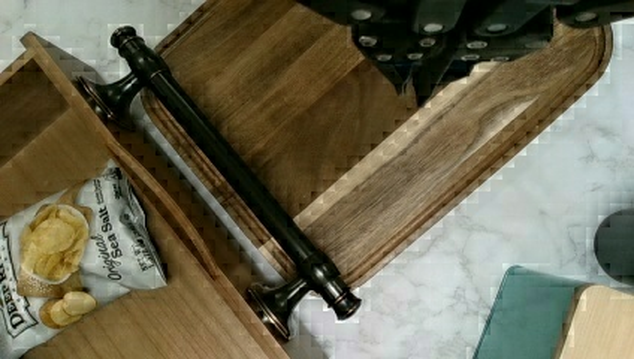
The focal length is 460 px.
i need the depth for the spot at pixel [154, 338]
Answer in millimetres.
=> From the lens, the spot at pixel [154, 338] is about 425 mm away.
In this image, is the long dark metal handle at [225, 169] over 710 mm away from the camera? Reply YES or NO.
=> NO
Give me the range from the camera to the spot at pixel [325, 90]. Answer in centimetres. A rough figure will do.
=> The estimated depth of the spot at pixel [325, 90] from the camera is 45 cm.
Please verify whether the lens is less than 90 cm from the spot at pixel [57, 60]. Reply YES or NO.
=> YES
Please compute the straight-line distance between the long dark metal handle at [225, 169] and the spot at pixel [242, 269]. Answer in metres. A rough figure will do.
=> From the long dark metal handle at [225, 169] to the spot at pixel [242, 269] it is 0.09 m.
